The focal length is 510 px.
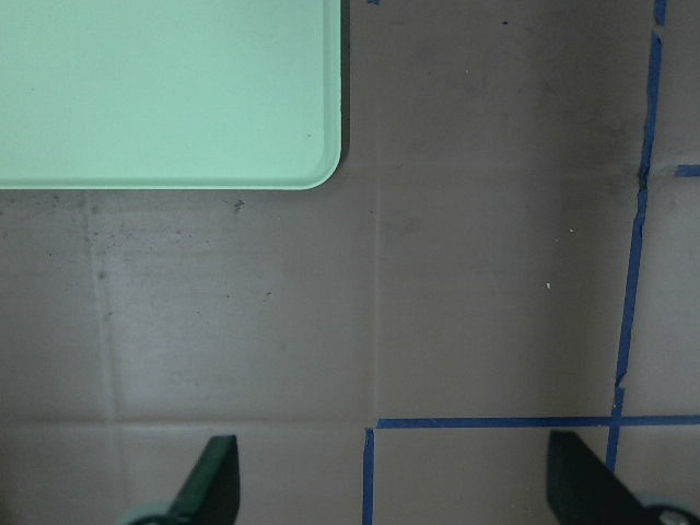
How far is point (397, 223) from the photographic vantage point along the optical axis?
0.444 metres

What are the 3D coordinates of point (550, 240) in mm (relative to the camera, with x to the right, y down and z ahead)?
(177, -21, 450)

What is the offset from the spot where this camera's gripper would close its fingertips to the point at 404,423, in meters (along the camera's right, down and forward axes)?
(0.038, 0.094, 0.322)

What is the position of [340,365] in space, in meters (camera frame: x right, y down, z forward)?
(-0.010, 0.094, 0.470)

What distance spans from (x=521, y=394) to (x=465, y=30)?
1.076ft

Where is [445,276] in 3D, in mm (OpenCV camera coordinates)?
(84, 11, 455)

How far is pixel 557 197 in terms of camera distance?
17.42 inches

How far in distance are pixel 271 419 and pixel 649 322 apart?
0.362m

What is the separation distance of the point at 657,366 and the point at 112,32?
0.562 meters

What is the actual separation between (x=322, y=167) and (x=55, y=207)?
231 mm

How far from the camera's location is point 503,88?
423mm

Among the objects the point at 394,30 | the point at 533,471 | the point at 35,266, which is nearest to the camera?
the point at 394,30

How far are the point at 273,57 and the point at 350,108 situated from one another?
74 millimetres

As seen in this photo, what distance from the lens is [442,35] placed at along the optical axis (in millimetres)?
414

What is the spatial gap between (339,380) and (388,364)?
0.157 ft

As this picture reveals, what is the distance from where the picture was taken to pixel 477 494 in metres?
0.500

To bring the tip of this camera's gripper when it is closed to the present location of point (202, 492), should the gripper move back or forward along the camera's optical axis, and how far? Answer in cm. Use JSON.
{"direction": "back", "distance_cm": 4.6}

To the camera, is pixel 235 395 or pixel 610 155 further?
pixel 235 395

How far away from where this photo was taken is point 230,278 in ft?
1.479

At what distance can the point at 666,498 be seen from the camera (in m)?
0.507

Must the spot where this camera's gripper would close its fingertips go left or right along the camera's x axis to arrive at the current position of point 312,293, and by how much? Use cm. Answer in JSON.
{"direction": "left", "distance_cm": 4.7}

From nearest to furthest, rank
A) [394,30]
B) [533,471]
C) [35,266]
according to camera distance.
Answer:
[394,30] → [35,266] → [533,471]

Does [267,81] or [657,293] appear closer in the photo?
[267,81]

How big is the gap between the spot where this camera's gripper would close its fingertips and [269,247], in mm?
306

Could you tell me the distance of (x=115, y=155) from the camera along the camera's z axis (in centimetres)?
42.5

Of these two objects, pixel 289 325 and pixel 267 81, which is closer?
pixel 267 81

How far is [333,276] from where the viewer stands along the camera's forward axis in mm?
453
